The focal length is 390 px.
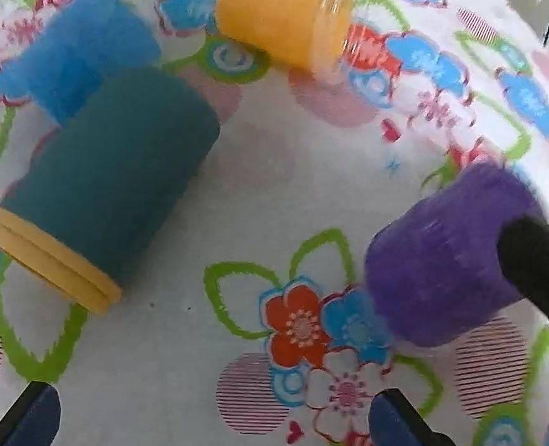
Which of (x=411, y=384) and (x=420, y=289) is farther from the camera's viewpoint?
(x=411, y=384)

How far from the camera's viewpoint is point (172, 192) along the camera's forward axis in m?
0.167

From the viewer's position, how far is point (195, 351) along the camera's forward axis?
0.167 m

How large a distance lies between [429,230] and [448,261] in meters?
0.014

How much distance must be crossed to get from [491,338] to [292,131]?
0.543 feet

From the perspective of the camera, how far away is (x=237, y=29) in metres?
0.226

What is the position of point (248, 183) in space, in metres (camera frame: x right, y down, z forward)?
(-0.013, -0.021, 0.207)

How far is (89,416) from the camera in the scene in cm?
14.7

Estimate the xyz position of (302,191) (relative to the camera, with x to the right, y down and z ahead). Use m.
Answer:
(0.015, -0.017, 0.209)

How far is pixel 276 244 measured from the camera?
0.195 metres

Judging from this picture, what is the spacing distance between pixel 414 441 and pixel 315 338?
3.77 inches

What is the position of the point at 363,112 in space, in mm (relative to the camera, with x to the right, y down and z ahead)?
(58, -72, 240)

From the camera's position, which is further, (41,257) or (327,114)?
(327,114)

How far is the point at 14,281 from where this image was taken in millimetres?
167

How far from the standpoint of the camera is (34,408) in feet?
0.265

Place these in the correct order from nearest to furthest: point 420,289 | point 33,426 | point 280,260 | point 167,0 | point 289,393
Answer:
1. point 33,426
2. point 420,289
3. point 289,393
4. point 280,260
5. point 167,0

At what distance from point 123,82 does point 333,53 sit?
148 mm

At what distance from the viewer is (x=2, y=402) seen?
141 millimetres

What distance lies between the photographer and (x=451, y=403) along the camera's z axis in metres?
0.173

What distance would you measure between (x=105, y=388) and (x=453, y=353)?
0.177 meters

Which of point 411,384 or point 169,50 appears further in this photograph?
point 169,50

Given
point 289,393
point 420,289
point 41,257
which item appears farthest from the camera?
point 289,393

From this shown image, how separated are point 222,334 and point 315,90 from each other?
6.39 inches
